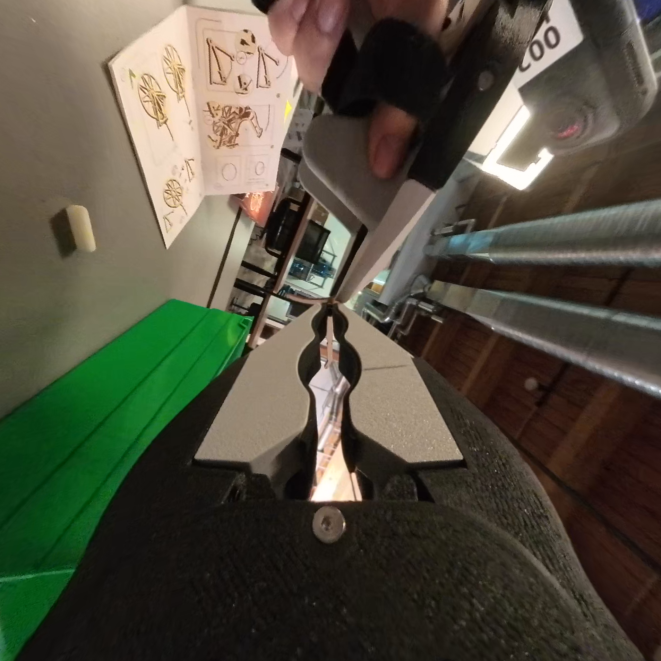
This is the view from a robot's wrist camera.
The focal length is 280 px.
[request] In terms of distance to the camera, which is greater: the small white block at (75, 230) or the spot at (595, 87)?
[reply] The small white block at (75, 230).
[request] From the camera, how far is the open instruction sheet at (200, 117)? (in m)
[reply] ~0.25 m.
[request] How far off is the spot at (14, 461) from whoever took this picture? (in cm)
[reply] ~15 cm.
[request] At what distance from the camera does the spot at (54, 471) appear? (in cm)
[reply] ~16 cm.
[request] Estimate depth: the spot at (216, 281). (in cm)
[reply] ~53 cm.
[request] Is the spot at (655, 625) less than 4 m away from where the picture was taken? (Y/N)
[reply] Y.
